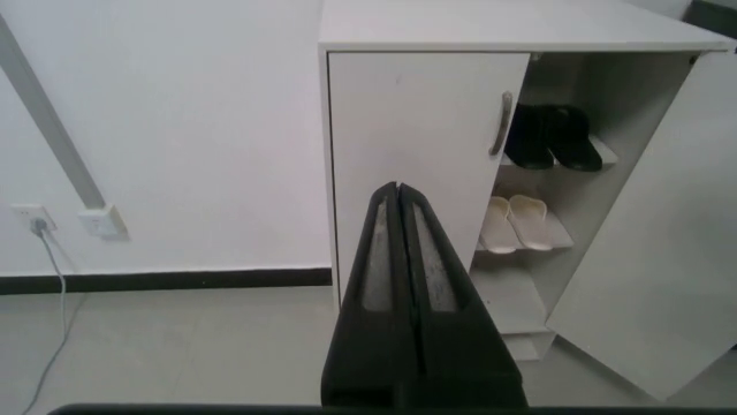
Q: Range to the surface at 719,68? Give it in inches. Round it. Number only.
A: 21
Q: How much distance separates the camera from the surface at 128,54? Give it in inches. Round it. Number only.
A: 30
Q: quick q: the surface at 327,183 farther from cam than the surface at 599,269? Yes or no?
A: no
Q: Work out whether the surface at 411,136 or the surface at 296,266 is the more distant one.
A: surface at 296,266
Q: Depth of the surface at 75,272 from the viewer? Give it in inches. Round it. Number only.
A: 45
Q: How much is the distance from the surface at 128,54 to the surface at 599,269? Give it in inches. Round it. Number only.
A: 43
